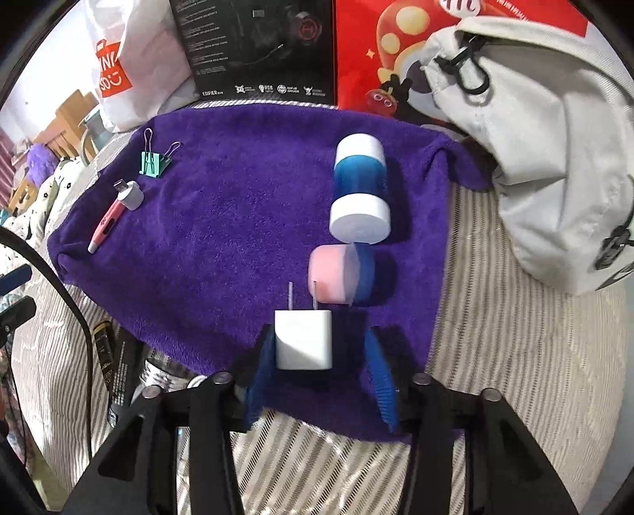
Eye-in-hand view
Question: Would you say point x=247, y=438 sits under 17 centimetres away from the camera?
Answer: Yes.

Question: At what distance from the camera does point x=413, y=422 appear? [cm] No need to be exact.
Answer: 6 centimetres.

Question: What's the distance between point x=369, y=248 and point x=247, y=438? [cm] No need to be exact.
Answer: 13 centimetres.

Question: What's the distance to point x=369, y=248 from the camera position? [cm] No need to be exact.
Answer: 13 centimetres.

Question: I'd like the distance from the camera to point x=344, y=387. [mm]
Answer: 122 millimetres.

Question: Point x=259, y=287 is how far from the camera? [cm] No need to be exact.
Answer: 15 centimetres.

